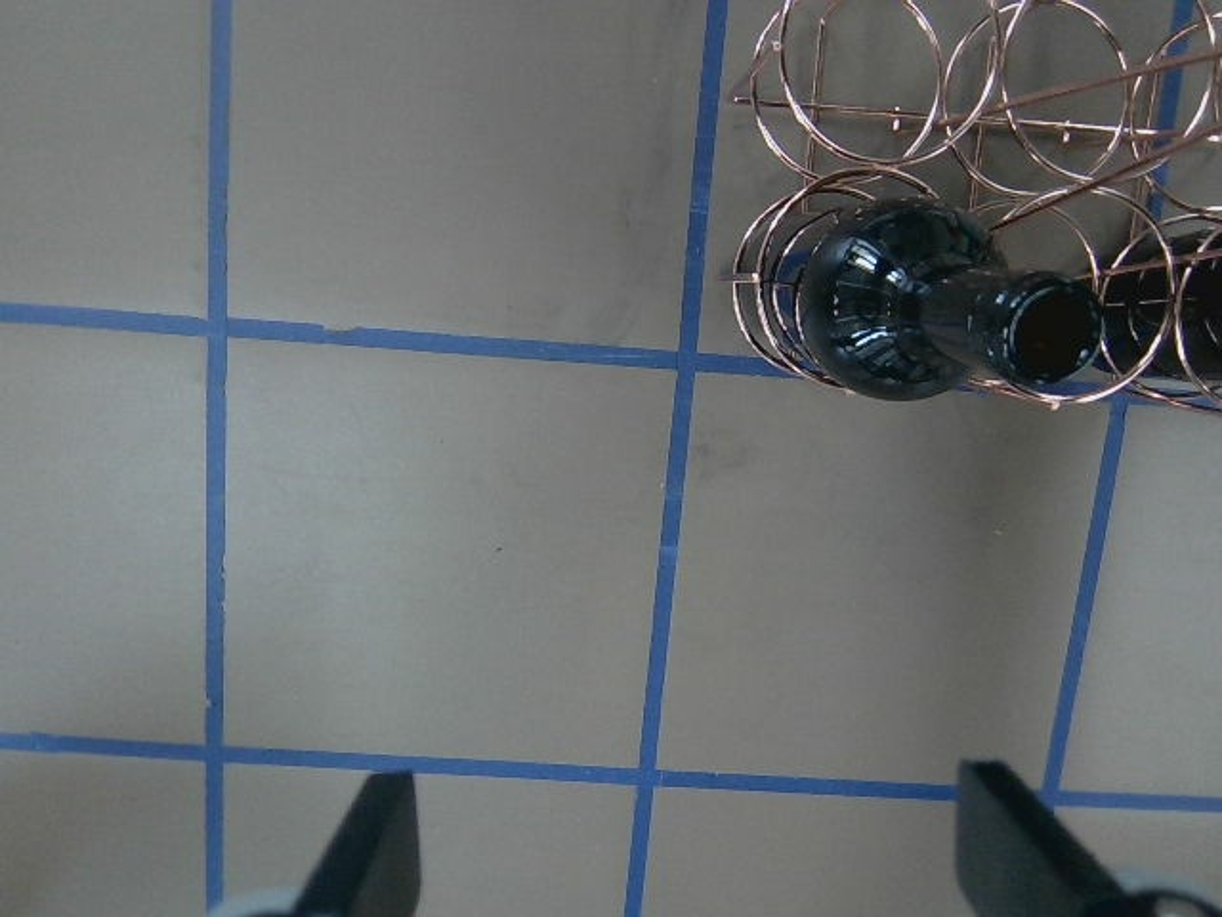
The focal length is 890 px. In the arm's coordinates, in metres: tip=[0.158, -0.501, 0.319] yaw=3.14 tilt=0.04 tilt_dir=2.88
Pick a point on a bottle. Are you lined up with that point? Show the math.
Bottle: at (913, 306)
Where the gripper would land: (618, 501)
Error right in the picture ≈ 0.087 m
Error up in the picture ≈ 0.090 m
Picture right, in the arm's axes = (cos(yaw), sin(yaw)) = (cos(3.14), sin(3.14)) = (-1.000, 0.002)
Picture up, in the arm's axes = (-sin(yaw), cos(yaw)) = (-0.002, -1.000)
Move = error right × picture right + error up × picture up = 0.087 × (-1.000, 0.002) + 0.090 × (-0.002, -1.000) = (-0.087, -0.090) m
Target = tip + move = (0.158, -0.501) + (-0.087, -0.090) = (0.071, -0.591) m
Distance to move = √((-0.087)² + (-0.090)²) = 0.125 m
Lined up (within 0.02 m)? 0.125 ≥ 0.02, so no
